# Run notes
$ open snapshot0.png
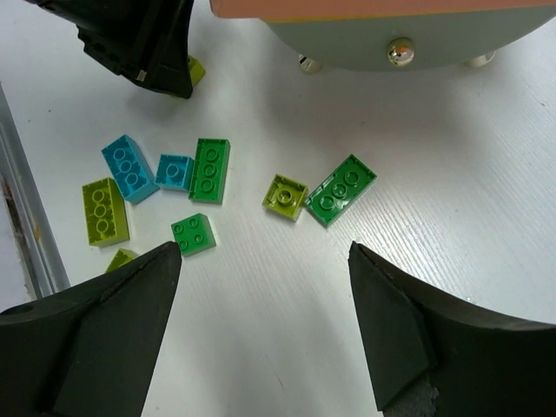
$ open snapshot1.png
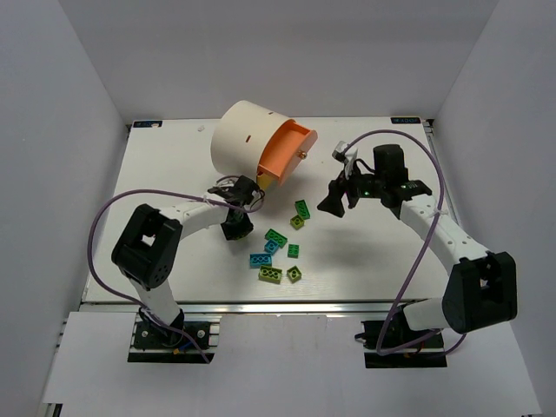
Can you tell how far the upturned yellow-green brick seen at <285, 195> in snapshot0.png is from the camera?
0.318 m

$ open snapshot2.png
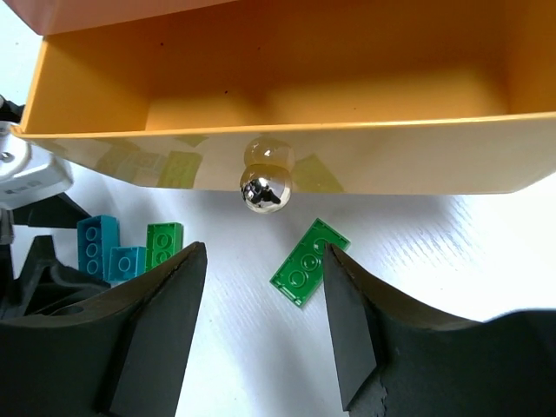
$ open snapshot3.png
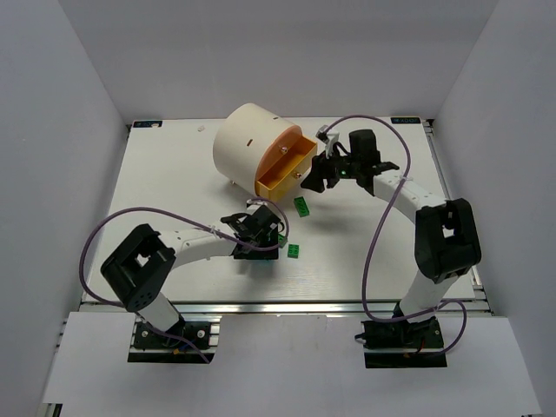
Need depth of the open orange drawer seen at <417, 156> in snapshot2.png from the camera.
0.122 m

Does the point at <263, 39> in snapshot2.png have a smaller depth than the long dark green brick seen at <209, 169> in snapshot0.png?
Yes

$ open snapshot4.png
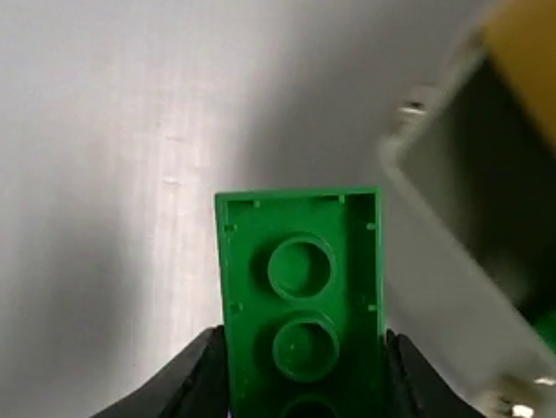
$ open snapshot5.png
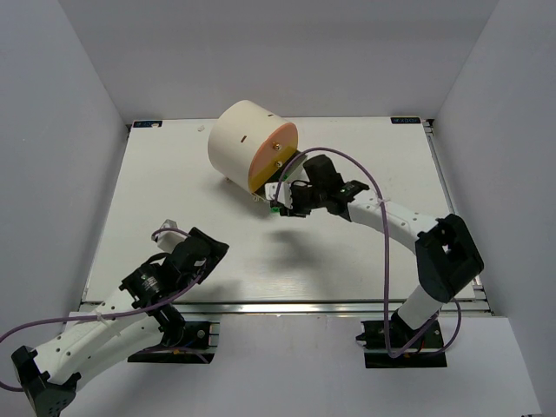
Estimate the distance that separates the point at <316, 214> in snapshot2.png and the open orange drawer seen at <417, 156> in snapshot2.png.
0.160 m

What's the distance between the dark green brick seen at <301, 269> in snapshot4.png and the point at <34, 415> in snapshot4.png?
0.149 m

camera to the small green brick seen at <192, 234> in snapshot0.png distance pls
0.318 m

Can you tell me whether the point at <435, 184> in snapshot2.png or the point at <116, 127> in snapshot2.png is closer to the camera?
The point at <435, 184> in snapshot2.png

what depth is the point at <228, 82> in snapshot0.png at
0.364 m

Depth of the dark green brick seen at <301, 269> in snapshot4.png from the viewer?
0.135 m

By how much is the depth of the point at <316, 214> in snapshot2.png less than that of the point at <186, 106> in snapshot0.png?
0.088 m

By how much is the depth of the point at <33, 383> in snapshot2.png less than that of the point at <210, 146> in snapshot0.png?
0.295 m

